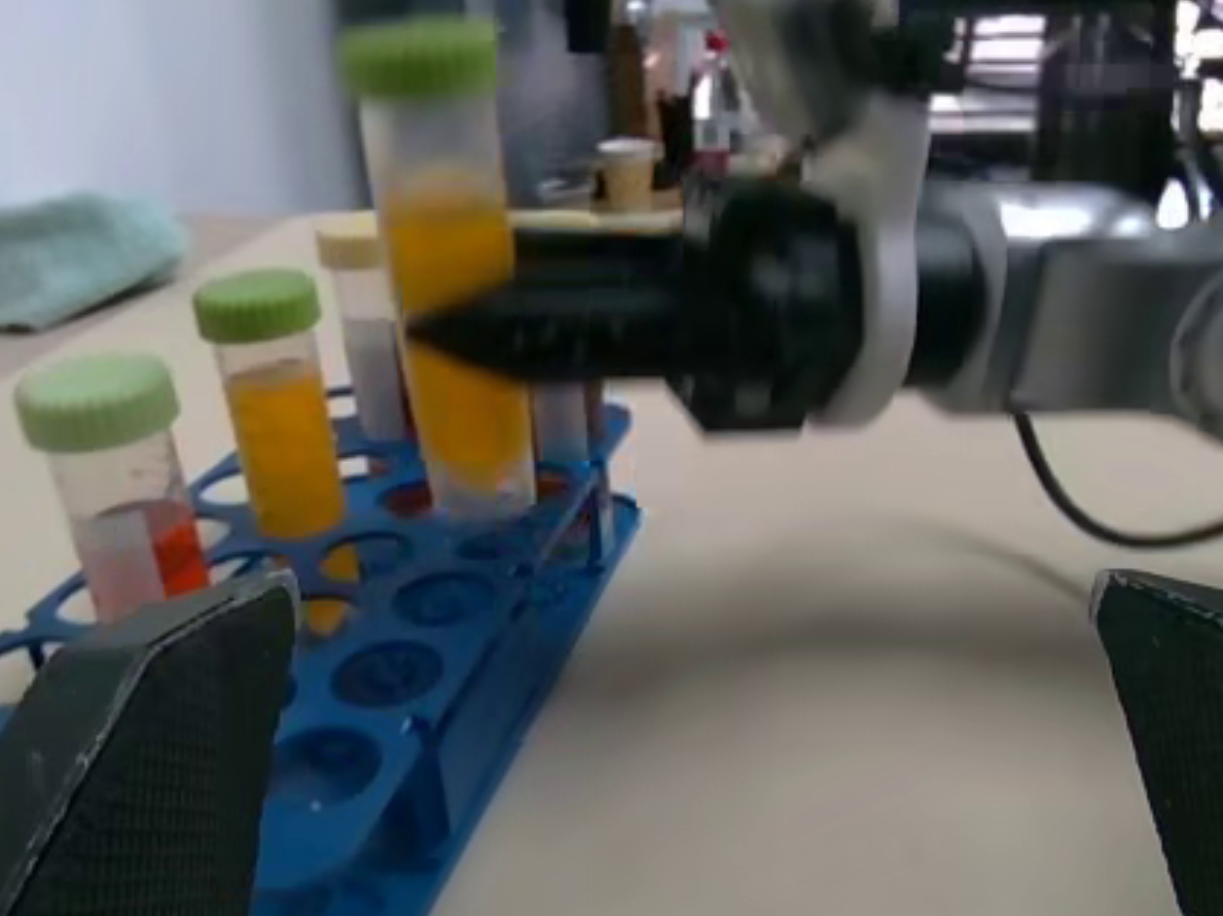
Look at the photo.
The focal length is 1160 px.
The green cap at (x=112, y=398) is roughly 3.4 centimetres across.
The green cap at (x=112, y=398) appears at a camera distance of 25.6 centimetres.
